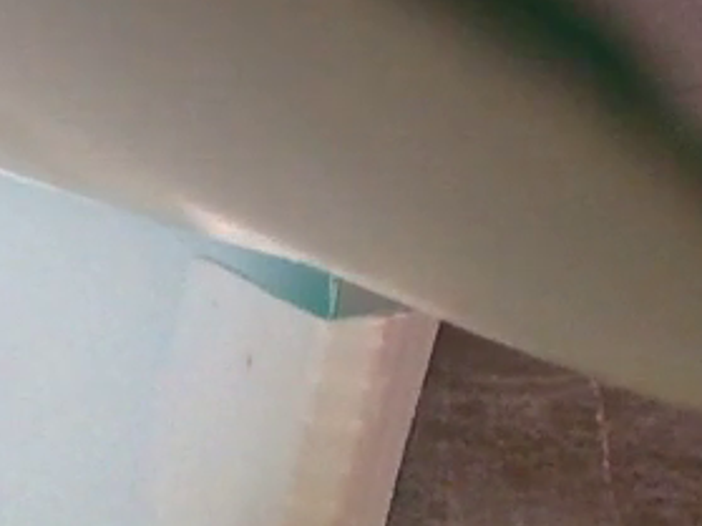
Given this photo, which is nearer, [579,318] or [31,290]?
[579,318]

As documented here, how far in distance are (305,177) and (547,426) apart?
4.4cm

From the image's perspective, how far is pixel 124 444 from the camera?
0.146 m

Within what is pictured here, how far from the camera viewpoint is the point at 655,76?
12.3cm

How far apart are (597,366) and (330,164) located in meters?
0.042

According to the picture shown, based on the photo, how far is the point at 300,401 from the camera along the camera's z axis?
113mm

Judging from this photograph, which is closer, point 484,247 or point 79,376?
point 484,247

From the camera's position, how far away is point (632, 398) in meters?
0.125

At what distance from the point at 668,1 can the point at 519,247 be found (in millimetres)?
35

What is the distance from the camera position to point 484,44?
0.417ft

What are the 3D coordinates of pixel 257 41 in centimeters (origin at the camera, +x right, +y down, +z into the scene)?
(-1.2, -3.0, 13.0)

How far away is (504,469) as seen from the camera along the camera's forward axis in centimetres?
13.0

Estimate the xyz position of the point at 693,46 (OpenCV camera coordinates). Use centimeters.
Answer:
(4.2, -2.6, 12.2)

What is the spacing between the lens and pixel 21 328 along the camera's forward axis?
0.504ft

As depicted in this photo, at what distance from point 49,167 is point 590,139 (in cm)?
7.8

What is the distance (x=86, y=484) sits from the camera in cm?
14.9

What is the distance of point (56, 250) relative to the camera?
15.1 cm

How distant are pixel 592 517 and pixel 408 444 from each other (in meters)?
0.025

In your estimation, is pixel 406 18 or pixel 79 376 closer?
pixel 406 18

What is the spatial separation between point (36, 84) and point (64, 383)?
46 millimetres

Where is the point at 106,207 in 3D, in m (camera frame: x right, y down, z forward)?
(-0.037, -0.008, 0.148)
